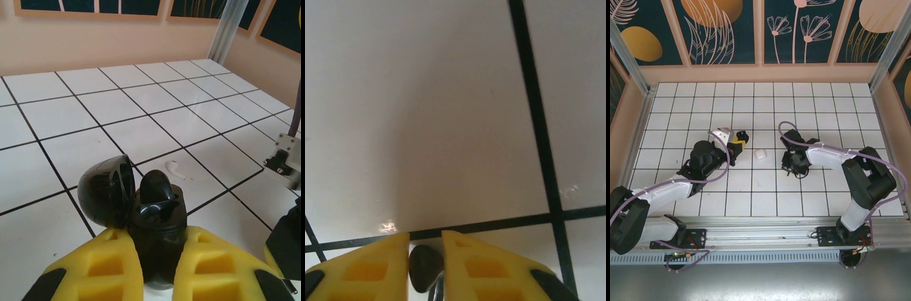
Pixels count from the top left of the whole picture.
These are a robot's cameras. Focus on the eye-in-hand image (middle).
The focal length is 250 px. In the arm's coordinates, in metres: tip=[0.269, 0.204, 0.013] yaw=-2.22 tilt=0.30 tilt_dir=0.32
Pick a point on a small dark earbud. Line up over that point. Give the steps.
Small dark earbud: pixel (424, 270)
Spot straight below the gripper: (428, 240)
Offset right in the image: about 0.000 m
Offset up in the image: about -0.009 m
Image right, in the arm's axes = (cos(yaw), sin(yaw)) = (cos(-2.22), sin(-2.22)) = (-0.605, -0.797)
Image up, in the arm's axes = (-sin(yaw), cos(yaw)) = (0.797, -0.605)
Move = offset right * image right + offset up * image up = 0.000 * (-0.605, -0.797) + (-0.009) * (0.797, -0.605) = (-0.007, 0.005) m
New position = tip + move = (0.269, 0.204) + (-0.007, 0.005) = (0.262, 0.209) m
Length of the move = sqrt((-0.007)^2 + 0.005^2) = 0.009 m
Lined up before moving (within 0.02 m)? 0.009 < 0.02, so yes
